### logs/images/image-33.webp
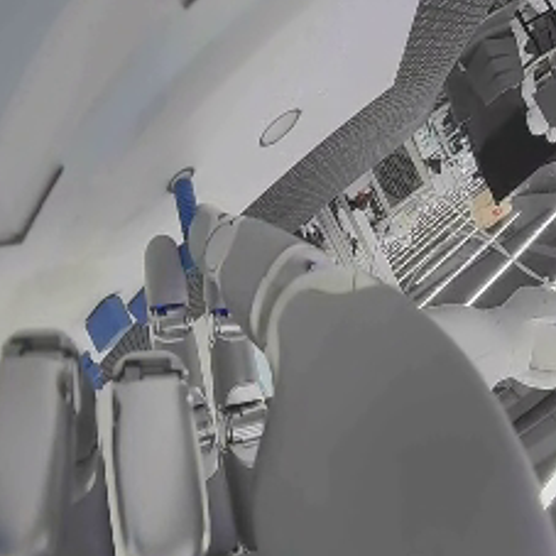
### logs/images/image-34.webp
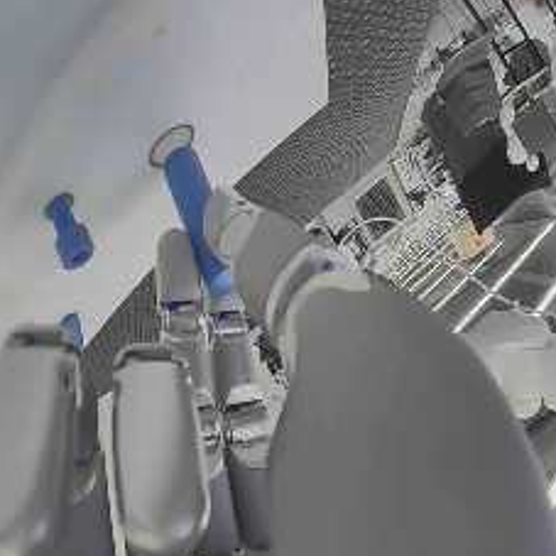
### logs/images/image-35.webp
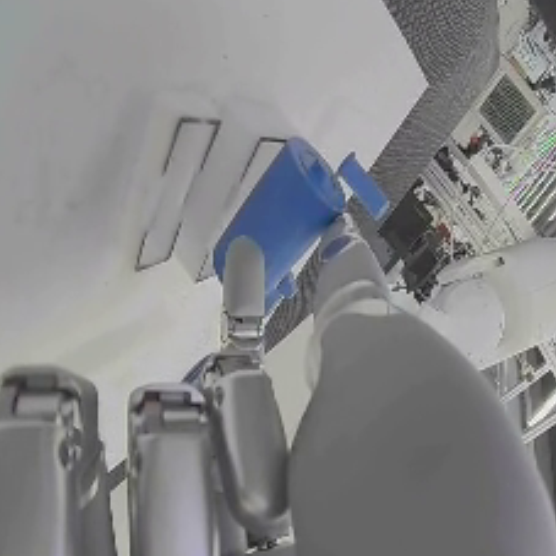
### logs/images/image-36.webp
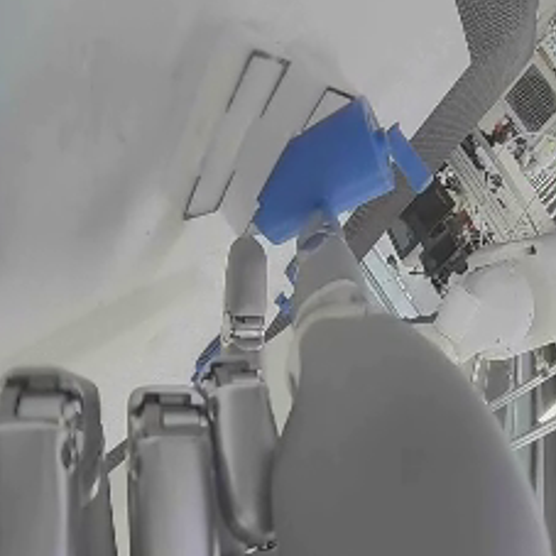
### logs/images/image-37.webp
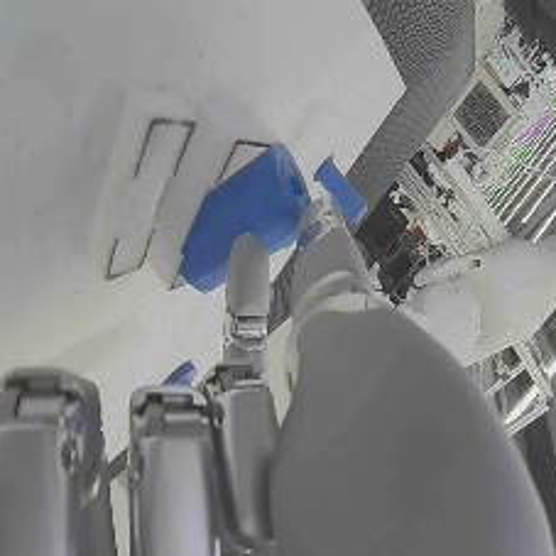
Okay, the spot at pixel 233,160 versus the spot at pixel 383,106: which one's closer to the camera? the spot at pixel 233,160
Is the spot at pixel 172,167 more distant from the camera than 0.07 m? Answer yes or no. yes
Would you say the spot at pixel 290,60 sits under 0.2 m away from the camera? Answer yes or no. yes
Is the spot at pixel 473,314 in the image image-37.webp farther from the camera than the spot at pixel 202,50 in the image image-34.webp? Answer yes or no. yes
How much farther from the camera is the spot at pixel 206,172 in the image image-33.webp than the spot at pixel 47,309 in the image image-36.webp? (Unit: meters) 0.03 m
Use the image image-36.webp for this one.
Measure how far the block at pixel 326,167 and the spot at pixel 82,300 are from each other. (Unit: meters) ~0.11 m
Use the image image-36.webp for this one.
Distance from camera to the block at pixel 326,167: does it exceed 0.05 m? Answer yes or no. yes
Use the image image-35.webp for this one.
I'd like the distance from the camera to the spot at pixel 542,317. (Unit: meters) ~0.31 m
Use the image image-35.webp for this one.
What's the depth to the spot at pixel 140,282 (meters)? ~0.15 m
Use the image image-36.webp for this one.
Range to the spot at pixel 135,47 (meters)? ~0.07 m
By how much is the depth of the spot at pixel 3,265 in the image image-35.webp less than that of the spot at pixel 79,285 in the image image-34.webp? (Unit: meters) 0.08 m
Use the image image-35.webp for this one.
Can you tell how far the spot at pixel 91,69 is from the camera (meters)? ~0.07 m
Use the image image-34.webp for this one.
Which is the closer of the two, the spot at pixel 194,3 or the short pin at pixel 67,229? the spot at pixel 194,3
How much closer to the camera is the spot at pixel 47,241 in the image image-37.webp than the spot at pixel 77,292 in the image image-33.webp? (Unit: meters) 0.03 m
